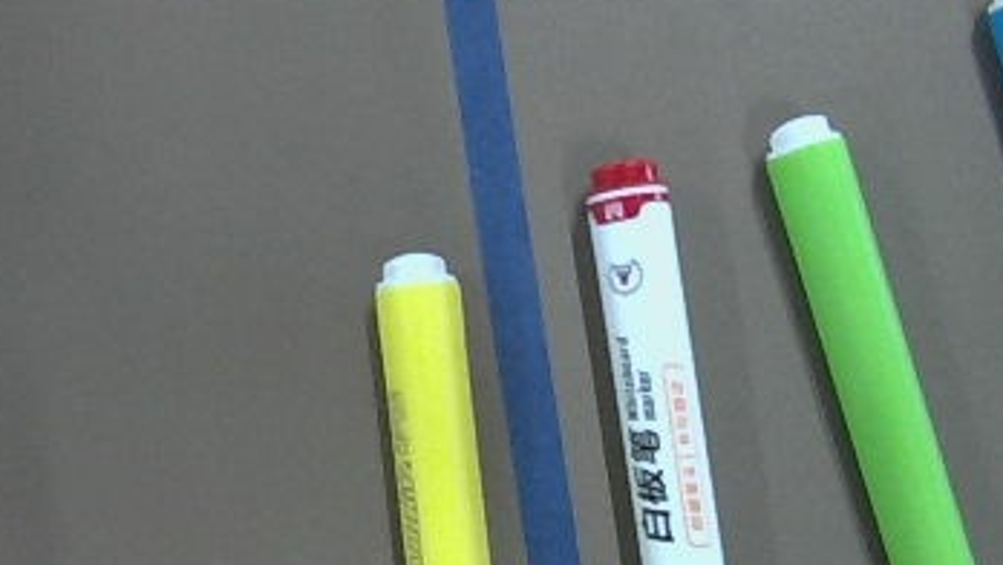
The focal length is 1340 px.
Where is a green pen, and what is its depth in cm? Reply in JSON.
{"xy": [811, 165], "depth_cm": 25.2}
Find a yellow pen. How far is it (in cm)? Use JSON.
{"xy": [413, 298], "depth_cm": 24.6}
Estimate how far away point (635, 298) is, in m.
0.25
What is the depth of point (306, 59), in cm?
26.2
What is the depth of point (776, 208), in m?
0.26
